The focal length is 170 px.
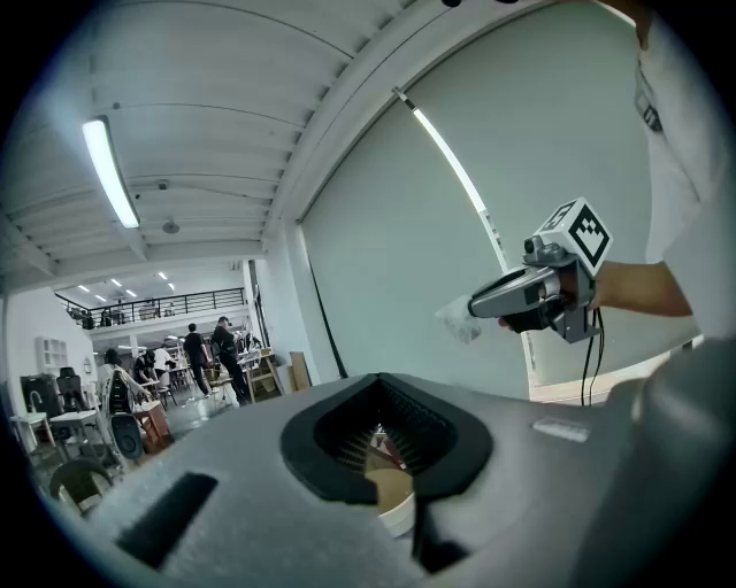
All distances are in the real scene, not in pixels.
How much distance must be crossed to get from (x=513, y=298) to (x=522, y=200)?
28.53 inches

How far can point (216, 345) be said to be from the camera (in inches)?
97.36

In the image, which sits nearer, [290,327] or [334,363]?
[334,363]

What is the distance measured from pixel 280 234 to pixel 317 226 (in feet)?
2.272

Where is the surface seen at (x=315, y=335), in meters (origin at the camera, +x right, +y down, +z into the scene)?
(-0.627, 0.502, 1.816)

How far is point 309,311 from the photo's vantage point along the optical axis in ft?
6.095

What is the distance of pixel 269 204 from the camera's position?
1972mm

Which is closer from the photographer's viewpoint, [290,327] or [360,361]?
[360,361]

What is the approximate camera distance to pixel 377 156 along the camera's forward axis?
3.541ft

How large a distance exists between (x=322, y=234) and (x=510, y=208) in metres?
1.602

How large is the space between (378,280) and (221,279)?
7817 mm

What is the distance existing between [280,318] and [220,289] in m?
5.765

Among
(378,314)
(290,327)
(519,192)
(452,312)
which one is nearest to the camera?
(452,312)

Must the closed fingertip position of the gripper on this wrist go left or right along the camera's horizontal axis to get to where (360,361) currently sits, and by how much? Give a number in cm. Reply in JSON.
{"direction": "left", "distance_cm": 12.4}

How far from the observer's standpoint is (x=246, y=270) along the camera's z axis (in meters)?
6.142

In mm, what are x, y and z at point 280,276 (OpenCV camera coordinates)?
(-1276, -194, 2214)

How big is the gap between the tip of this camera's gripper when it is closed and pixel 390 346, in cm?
119.6

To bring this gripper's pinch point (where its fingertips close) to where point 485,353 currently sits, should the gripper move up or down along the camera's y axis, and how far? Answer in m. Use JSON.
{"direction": "down", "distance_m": 0.261}

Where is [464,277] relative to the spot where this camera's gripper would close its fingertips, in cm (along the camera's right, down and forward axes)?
(44.5, -11.8, 69.6)

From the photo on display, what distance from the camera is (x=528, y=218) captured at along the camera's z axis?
54.7 cm

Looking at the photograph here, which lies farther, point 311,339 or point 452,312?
point 311,339

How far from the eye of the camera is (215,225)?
1845 millimetres

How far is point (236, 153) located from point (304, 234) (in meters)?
1.170

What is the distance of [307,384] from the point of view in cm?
195.7

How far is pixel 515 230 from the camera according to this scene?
0.596 m

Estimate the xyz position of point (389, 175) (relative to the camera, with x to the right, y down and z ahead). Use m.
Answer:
(0.109, -0.777, 1.040)

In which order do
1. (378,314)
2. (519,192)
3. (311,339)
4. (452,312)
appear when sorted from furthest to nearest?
1. (311,339)
2. (378,314)
3. (519,192)
4. (452,312)
